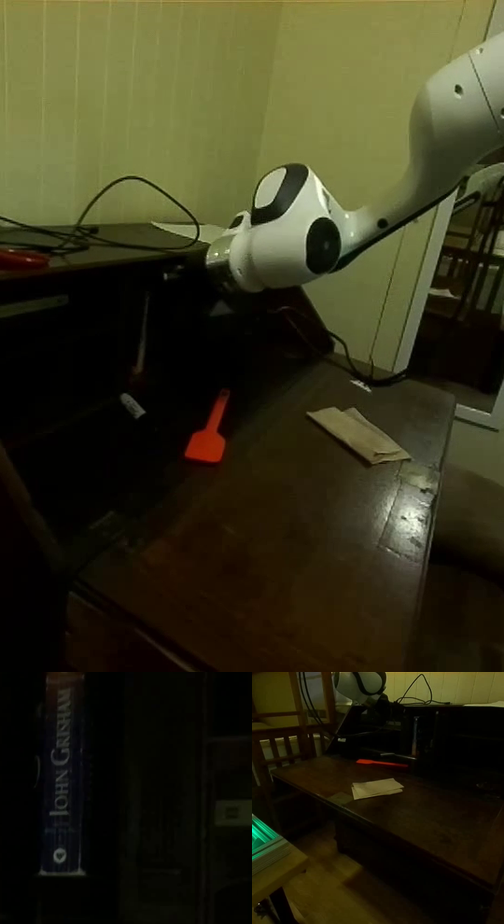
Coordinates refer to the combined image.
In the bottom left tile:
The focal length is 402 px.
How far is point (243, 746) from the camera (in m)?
0.210
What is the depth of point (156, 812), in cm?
21.1
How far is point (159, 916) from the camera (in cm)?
20.7
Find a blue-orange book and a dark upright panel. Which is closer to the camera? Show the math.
Blue-orange book: at (62, 778), depth ~ 23.7 cm
Dark upright panel: at (165, 816), depth ~ 21.0 cm
Comparison: 21.0 < 23.7
Closer to the camera: dark upright panel
